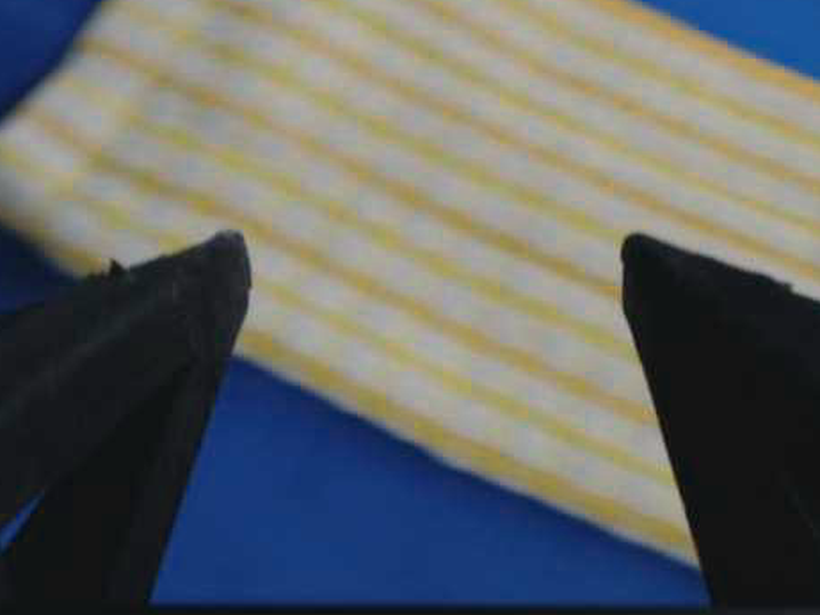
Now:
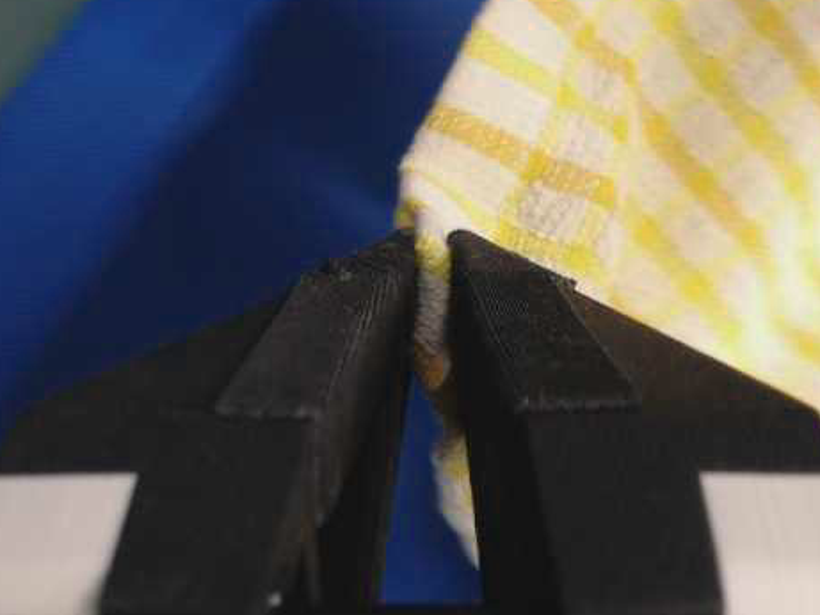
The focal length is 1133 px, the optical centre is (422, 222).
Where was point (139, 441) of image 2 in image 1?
on the gripper
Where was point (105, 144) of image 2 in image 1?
out of view
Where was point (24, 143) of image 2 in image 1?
out of view
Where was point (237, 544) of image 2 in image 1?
on the gripper
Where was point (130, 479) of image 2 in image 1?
on the gripper
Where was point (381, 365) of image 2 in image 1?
on the gripper
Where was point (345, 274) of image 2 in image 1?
on the gripper
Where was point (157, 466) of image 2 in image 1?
on the gripper
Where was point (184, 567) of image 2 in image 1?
on the gripper
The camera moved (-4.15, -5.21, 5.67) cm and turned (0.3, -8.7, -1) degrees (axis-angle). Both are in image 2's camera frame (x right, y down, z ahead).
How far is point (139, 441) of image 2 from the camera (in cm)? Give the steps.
Same point in image 1: it moves with the camera, so can't triangulate
Depth by eye ≈ 8.8 cm
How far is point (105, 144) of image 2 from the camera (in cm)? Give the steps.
Same point in image 1: out of view, so can't triangulate
Depth by eye ≈ 24.0 cm
